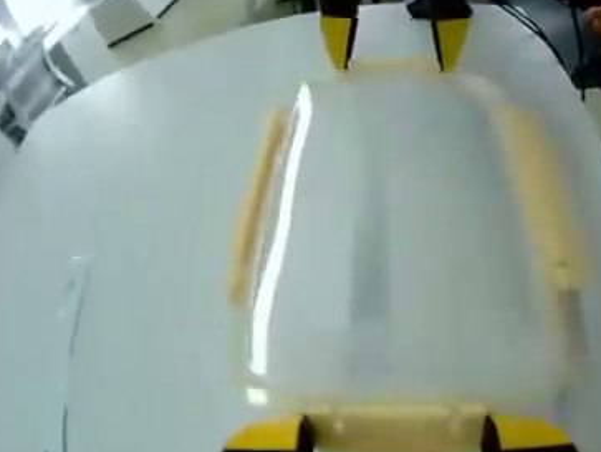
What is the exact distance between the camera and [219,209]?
32.9cm

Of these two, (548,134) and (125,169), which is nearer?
(548,134)

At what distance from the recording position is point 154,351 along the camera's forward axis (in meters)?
0.274

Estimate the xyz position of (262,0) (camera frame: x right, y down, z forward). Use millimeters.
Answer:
(-409, -1727, 2304)

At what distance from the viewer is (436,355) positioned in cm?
15.6

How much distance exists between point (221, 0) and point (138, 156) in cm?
313.2

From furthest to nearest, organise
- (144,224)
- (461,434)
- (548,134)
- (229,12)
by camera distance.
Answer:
(229,12)
(144,224)
(548,134)
(461,434)

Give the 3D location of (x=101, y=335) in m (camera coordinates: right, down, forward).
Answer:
(-0.210, 0.101, 0.302)

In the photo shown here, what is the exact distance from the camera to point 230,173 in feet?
1.148

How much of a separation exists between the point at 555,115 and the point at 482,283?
0.816ft

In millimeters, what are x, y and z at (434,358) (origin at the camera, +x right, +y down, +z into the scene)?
(65, 66, 156)

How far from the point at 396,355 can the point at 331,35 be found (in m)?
0.194

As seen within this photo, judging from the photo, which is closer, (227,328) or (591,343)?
(591,343)

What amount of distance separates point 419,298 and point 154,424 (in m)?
0.238

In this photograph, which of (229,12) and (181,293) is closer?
(181,293)

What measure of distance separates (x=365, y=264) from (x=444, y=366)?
0.236 ft

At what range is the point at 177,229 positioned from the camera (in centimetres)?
33.4

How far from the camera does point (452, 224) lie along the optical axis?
191 mm

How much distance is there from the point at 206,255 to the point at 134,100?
0.387 metres

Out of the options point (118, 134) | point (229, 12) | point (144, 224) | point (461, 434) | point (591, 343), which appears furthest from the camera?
point (229, 12)

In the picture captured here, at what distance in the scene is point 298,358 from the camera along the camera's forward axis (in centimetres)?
17.8

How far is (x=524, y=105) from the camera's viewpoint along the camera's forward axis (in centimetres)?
29.6

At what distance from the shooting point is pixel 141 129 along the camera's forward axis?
46.0cm
